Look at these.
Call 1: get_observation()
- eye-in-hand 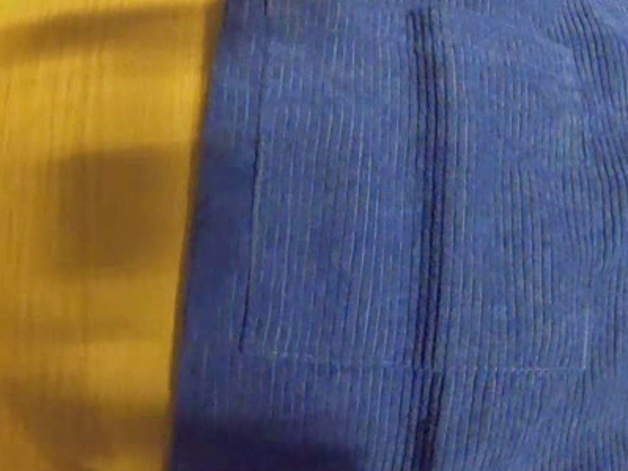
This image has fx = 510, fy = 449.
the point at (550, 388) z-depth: 146 mm
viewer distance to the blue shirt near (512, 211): 154 mm
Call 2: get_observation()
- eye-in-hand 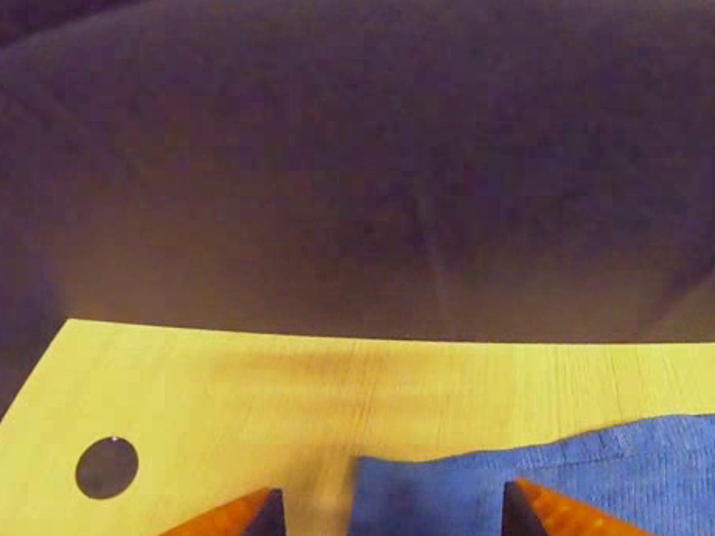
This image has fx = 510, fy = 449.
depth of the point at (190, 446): 319 mm
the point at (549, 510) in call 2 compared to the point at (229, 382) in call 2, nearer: the point at (549, 510) in call 2
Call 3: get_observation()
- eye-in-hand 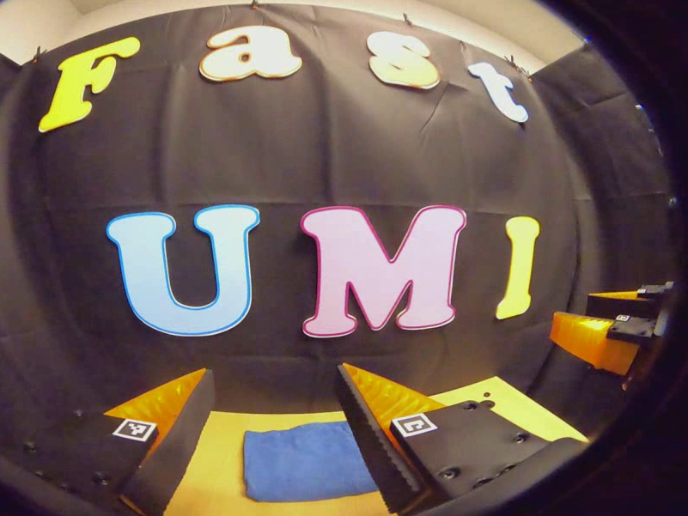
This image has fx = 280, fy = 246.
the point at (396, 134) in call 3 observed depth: 517 mm
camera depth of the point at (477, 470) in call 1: 137 mm
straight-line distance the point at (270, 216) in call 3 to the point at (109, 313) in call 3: 472 mm
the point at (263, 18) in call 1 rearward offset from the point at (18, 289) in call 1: 22 mm
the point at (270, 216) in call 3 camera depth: 492 mm
